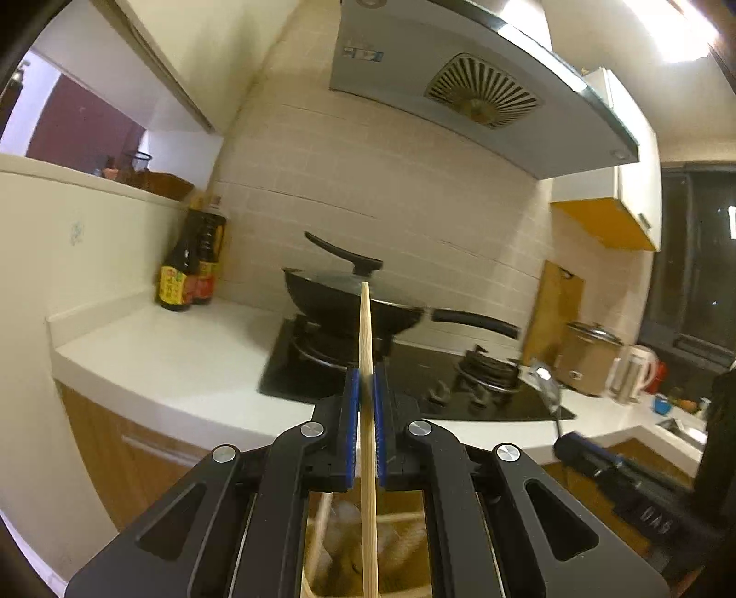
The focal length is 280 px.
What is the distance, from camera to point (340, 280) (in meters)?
0.520

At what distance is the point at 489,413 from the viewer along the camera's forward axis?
1.615ft

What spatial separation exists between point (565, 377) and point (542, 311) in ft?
1.002

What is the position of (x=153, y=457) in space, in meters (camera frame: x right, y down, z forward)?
(-0.313, 0.223, 0.278)

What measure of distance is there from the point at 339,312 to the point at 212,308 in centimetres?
40.7

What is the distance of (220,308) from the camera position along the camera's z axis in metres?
0.702

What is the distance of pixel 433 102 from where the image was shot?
755 mm

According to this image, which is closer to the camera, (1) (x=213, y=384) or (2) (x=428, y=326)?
(1) (x=213, y=384)

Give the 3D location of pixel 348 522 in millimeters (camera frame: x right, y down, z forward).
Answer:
(-14, 160, 163)

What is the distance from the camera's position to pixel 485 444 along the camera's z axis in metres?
0.385

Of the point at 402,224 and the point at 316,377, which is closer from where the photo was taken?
the point at 316,377

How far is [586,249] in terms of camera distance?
3.519 feet

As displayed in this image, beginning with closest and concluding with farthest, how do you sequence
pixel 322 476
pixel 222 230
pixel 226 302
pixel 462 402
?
pixel 322 476
pixel 462 402
pixel 222 230
pixel 226 302

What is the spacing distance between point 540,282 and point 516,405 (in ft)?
2.270

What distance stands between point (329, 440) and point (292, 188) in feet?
2.821

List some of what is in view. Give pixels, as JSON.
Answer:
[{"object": "beige utensil basket", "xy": [405, 542]}]

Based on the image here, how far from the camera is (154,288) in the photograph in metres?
0.552

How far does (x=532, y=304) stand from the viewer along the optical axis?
3.446 feet
